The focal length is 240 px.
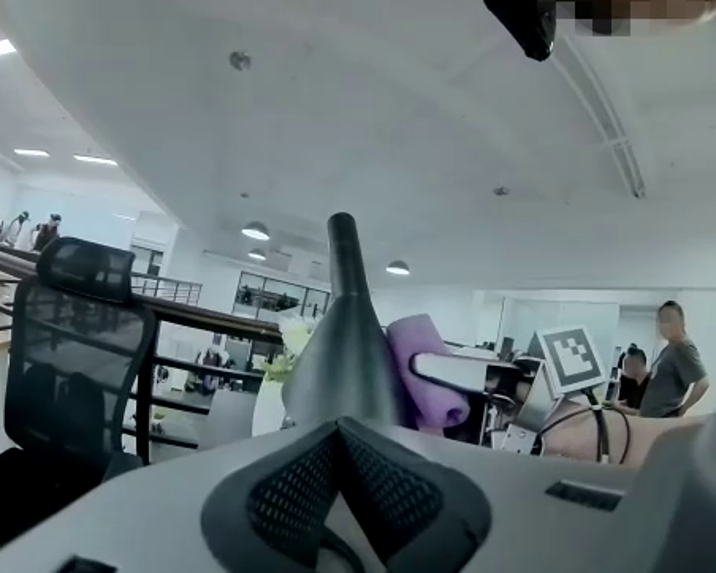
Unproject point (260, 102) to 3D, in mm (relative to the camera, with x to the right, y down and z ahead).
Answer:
(-1133, -2265, 2362)

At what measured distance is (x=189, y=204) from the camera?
12.516 ft

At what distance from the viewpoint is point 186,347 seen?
5.44m

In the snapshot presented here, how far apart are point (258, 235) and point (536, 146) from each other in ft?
14.30

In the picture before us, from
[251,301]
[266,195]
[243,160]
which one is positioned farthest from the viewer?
[251,301]

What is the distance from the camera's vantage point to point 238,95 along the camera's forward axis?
222.6 cm

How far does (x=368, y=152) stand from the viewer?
3.17 m

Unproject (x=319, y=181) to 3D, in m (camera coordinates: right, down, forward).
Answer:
(-0.646, -1.820, 3.893)

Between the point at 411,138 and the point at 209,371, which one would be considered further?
the point at 411,138

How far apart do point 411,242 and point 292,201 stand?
2836 millimetres

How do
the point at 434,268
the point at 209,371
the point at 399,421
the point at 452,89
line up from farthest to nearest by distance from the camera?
the point at 434,268
the point at 452,89
the point at 209,371
the point at 399,421

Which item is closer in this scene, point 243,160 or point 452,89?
point 452,89

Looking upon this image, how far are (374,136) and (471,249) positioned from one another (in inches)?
116.66

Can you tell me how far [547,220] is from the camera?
3.52 metres

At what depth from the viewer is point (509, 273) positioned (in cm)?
404.9

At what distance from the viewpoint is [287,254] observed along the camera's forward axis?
21.612ft

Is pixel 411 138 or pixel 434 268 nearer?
pixel 411 138

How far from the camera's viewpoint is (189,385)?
5424 millimetres

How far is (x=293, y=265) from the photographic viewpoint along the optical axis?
21.248ft

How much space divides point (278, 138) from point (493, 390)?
3.73 m

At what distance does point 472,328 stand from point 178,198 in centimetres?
632.1

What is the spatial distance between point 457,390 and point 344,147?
357.7 cm

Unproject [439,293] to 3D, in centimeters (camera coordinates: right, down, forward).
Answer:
(200.7, 16.6, 575.1)
